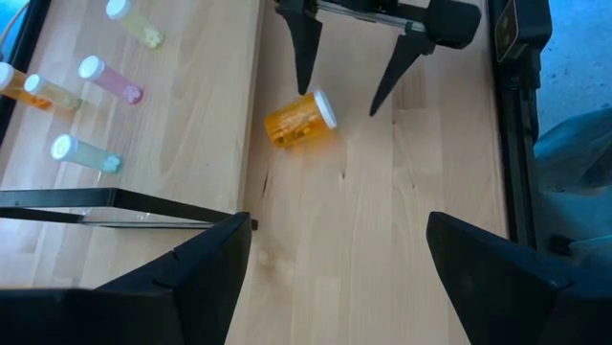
Q: Suppose someone pokes the pink bottle at (x=97, y=72) so it slides right in the picture; does it go away from the centre or toward the centre of the frame?
A: toward the centre
Q: Seen from the camera, does reaching the pink bottle at (x=97, y=72) from its right put the hand between the yellowish pill bottle at (x=304, y=119) and the pink bottle at (x=97, y=72)?
A: yes
